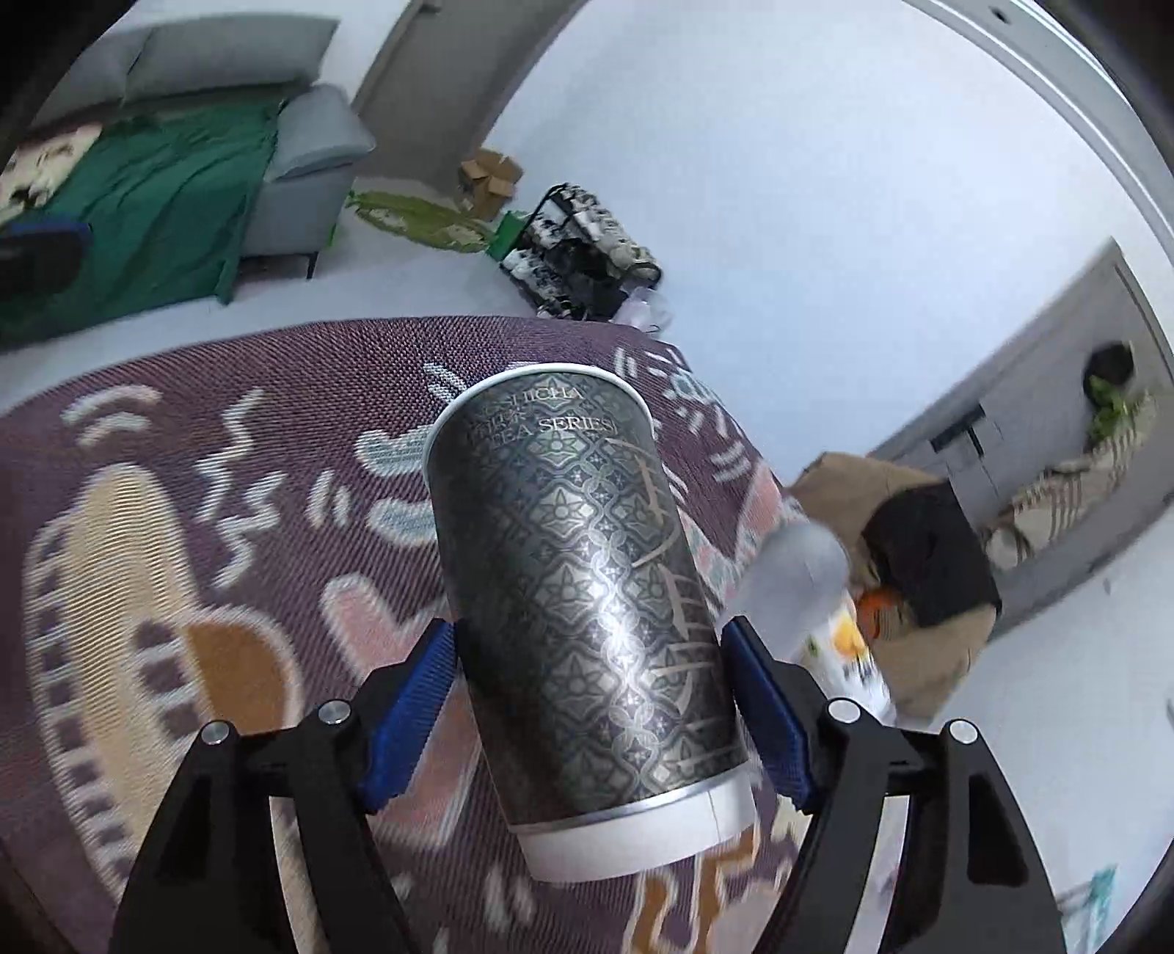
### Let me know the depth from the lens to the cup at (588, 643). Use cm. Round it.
Depth: 9 cm.

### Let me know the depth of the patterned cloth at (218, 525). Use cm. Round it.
Depth: 15 cm.

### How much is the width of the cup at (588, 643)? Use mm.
The cup at (588, 643): about 64 mm.

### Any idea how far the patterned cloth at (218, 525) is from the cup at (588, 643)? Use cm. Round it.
I'd say 18 cm.

